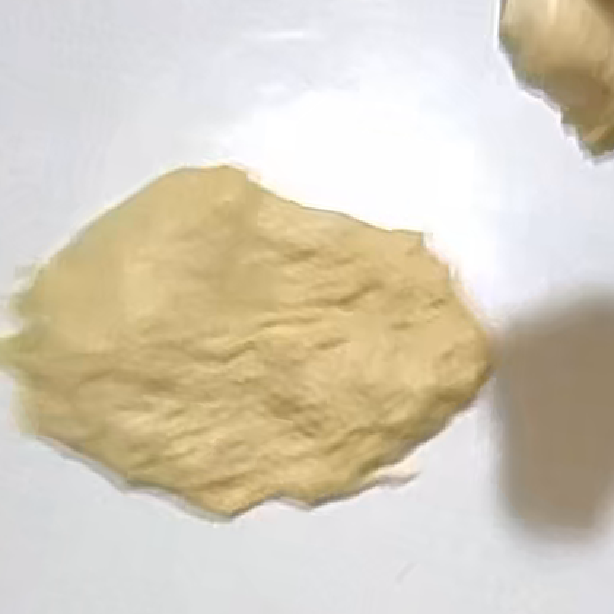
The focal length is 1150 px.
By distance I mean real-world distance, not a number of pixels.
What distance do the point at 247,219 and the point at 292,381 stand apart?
0.09 metres

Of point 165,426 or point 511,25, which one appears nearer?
point 511,25

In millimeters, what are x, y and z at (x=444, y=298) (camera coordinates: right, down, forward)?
(73, -5, 612)

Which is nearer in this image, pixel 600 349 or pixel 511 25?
pixel 511 25

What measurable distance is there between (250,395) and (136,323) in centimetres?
6.9

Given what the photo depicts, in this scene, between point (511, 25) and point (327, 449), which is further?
point (327, 449)

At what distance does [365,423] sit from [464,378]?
2.25 inches

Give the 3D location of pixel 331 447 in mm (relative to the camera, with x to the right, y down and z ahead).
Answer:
(13, 72, 588)

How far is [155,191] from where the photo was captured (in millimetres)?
609

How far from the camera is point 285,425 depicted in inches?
23.32

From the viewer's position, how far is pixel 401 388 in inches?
23.15

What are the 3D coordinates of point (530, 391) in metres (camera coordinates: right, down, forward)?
(0.120, 0.045, 0.612)

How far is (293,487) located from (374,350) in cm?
8.2

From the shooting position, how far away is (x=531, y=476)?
61.1 centimetres

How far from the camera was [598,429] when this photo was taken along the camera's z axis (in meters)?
0.61

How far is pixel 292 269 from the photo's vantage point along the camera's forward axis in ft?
2.03

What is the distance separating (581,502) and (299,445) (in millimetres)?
154

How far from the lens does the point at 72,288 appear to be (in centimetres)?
59.9

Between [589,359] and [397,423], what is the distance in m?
0.11

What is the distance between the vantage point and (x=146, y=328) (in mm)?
593

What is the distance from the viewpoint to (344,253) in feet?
2.03
